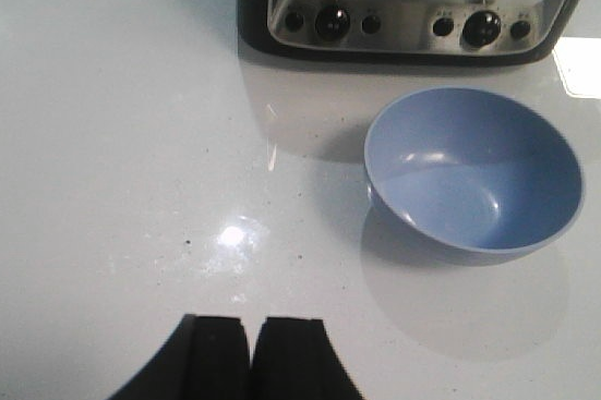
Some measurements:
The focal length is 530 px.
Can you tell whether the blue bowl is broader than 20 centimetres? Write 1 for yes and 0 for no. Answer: 0
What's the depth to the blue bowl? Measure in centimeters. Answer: 39.7 centimetres
